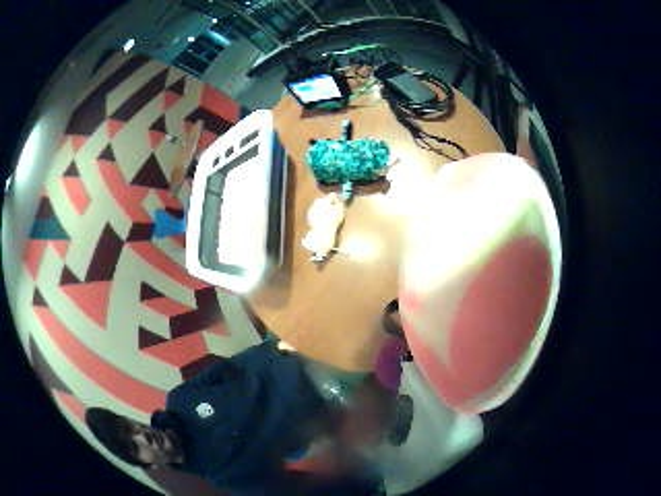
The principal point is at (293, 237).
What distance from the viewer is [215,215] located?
464 millimetres

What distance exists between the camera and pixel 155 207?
5.438ft

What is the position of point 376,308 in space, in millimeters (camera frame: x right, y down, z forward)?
(139, 120, 234)

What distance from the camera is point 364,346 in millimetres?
233

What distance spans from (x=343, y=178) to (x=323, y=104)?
23.2cm

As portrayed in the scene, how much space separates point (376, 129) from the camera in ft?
0.858

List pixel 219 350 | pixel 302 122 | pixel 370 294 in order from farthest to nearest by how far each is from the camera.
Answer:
1. pixel 219 350
2. pixel 302 122
3. pixel 370 294

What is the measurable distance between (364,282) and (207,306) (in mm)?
1700

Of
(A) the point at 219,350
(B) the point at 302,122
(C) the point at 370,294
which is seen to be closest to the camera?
(C) the point at 370,294

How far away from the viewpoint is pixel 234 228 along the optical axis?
0.435 metres

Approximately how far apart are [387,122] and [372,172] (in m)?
0.147

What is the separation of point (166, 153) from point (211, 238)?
7.434 feet

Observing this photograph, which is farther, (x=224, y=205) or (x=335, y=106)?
(x=224, y=205)

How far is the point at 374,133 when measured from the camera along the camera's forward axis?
264mm

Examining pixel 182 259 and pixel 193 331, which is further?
pixel 182 259

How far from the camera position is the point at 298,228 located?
34.1 centimetres

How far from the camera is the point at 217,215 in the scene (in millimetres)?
469

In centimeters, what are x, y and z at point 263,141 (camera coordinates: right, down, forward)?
(-5.3, -16.9, 25.4)

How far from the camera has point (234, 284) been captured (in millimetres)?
263

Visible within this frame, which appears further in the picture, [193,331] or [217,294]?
[217,294]

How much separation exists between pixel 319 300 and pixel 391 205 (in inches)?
8.57

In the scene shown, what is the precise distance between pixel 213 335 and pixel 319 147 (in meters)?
1.596

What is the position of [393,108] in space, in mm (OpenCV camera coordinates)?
(210, -270, 239)
